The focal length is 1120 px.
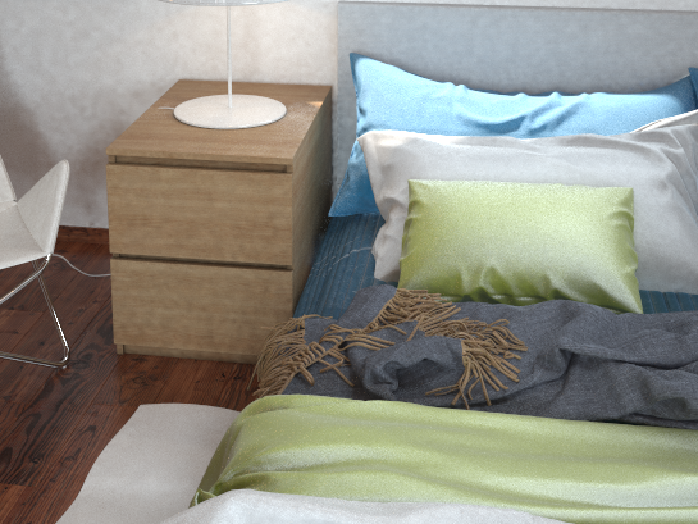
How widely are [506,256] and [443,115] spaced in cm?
57

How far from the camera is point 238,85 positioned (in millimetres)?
2983

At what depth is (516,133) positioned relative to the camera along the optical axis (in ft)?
8.70

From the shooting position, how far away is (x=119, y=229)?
2.56 meters

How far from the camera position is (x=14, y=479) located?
226cm

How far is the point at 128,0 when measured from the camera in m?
2.99

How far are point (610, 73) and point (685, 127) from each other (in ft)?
1.35

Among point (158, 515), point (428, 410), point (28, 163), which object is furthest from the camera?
point (28, 163)

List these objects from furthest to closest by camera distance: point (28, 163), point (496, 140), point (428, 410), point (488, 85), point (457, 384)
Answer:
point (28, 163) > point (488, 85) > point (496, 140) > point (457, 384) > point (428, 410)

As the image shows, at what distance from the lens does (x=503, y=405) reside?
188 centimetres

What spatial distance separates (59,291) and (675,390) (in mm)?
1773

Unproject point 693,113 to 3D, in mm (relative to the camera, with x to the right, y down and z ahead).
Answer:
(771, -333, 2522)

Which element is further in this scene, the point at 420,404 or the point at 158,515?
the point at 158,515

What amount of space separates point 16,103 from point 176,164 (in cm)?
90

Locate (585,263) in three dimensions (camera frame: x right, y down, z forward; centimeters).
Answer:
(45, 0, 221)

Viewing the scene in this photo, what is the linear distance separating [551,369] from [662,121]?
897 mm

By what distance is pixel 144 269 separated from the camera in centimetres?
259

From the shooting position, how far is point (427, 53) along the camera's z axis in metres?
2.90

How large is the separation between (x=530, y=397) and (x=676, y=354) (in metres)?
0.24

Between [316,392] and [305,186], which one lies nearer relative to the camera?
[316,392]

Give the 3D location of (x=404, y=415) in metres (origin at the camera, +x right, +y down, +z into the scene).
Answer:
(0.08, 0.23, 1.78)

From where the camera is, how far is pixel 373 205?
271 centimetres

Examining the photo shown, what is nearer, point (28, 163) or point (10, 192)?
point (10, 192)
